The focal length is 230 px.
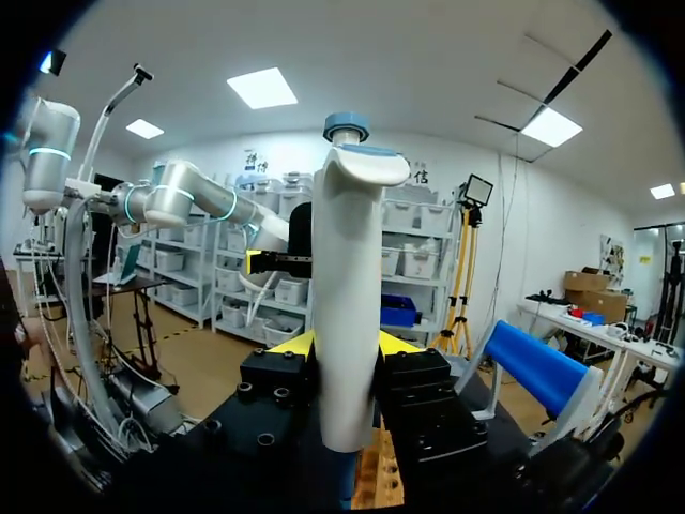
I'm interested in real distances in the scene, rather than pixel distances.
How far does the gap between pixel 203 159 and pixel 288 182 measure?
79.56 inches

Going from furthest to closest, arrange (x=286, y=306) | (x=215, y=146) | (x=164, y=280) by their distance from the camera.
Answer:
(x=215, y=146)
(x=164, y=280)
(x=286, y=306)

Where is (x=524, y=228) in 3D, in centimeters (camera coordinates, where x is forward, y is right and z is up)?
(220.2, 225.4, 27.8)

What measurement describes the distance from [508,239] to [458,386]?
2573mm

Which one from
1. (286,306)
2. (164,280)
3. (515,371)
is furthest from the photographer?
(164,280)

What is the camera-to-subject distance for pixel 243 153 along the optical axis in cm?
272.0

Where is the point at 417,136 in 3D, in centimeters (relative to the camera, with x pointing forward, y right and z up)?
(241.0, 86.2, 138.9)

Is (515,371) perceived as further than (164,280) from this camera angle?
No

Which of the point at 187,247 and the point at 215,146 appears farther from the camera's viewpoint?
the point at 215,146

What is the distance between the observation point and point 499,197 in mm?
2262

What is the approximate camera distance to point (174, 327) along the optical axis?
6.414 ft

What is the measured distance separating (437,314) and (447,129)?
80.90 inches

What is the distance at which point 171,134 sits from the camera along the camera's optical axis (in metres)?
2.45

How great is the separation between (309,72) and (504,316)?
3.37m

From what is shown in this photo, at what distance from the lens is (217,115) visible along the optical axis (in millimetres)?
2170

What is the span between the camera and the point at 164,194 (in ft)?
1.40

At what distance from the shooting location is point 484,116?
5.548 ft

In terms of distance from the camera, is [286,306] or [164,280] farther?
[164,280]

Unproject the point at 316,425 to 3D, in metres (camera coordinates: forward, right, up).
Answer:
(0.365, -0.065, -0.366)

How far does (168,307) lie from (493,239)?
14.473ft

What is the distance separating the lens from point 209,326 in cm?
226.7

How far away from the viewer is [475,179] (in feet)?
4.91

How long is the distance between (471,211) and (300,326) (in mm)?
1926
